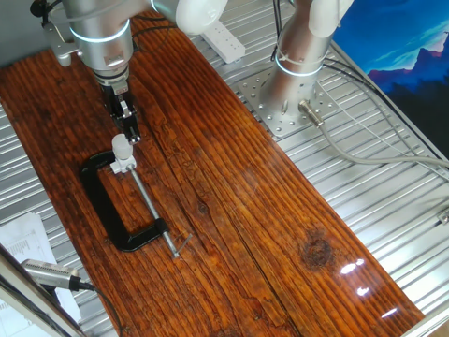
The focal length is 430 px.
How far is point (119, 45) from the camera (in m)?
0.734
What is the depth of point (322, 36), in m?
1.001
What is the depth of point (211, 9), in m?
0.664
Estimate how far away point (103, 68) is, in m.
0.765
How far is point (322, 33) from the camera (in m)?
0.989
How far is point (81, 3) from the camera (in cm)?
64.2
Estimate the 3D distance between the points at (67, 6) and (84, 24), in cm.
3.6
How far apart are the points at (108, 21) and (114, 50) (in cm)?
6.3
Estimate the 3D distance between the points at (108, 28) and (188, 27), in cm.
13.1
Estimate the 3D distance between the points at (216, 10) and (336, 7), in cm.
38.1
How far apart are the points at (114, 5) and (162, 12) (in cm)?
7.5
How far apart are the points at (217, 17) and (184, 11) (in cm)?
7.0
